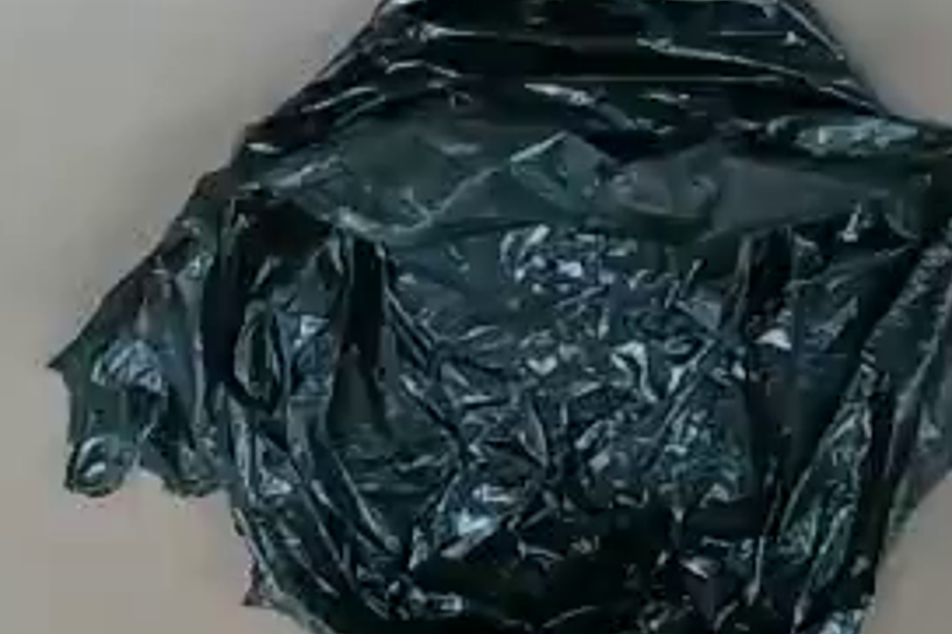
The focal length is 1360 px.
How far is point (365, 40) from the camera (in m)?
0.54
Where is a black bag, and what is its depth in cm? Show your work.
Location: (572, 334)
Edge pixels: (279, 114), (873, 576)
Span in the image = sqrt((873 - 279)^2 + (576 - 114)^2) = 753 px
True span ≈ 32.2 cm
Distance = focal length * true span / span in the image = 1360 * 32.2 / 753 = 58.2 cm
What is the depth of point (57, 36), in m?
0.57
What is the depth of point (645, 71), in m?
0.54
